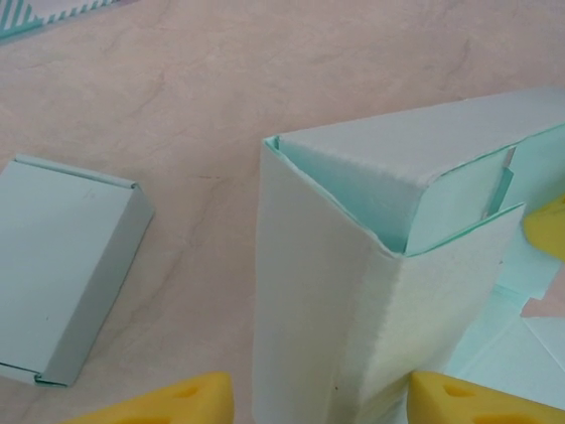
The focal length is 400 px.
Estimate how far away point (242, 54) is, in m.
0.43
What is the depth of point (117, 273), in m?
0.30
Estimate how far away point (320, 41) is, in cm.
44.7
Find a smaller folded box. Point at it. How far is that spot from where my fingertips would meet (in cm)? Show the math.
Where the fingertips would meet: at (320, 392), depth ≈ 9.3 cm
Smaller folded box: at (71, 272), depth ≈ 27.4 cm
Ahead = object depth - fingertip depth = 27.4 - 9.3 = 18.1 cm
Right of the fingertips ≈ -17.3 cm
Down from the fingertips ≈ -1.5 cm
Distance = sqrt(ahead^2 + right^2 + down^2) = sqrt(18.1^2 + (-17.3)^2 + (-1.5)^2) = 25.1 cm
